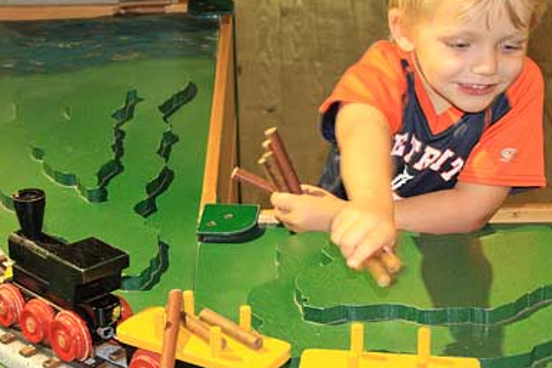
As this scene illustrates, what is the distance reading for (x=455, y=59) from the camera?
2255mm

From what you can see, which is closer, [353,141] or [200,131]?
[353,141]

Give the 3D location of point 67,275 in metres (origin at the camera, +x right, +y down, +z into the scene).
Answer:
(-0.36, 0.16, 2.21)

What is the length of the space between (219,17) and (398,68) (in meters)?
1.37

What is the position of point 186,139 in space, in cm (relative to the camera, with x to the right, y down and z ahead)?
(-23, -11, 328)

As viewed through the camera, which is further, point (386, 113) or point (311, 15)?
point (311, 15)

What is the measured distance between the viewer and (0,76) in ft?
12.1

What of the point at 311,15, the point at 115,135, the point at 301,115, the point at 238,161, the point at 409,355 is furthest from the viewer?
the point at 311,15

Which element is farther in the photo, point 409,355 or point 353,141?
point 353,141

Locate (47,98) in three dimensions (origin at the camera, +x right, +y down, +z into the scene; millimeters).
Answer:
(-618, -232, 3499)

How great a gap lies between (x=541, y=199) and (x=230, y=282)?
2.58 metres

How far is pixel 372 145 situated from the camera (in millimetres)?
2513

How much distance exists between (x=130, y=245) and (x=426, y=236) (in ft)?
2.06

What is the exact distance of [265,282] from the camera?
2505mm

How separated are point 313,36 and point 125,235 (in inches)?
142

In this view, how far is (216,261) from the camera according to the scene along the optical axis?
8.53 feet

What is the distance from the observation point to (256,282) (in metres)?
2.52

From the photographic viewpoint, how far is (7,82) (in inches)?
143

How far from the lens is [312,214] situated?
243 cm

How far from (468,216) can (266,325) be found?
0.54 meters

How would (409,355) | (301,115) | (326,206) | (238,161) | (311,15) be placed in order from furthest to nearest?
(311,15) → (301,115) → (238,161) → (326,206) → (409,355)

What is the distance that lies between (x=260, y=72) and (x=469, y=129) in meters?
3.35

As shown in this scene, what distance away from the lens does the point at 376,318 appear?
2396 mm
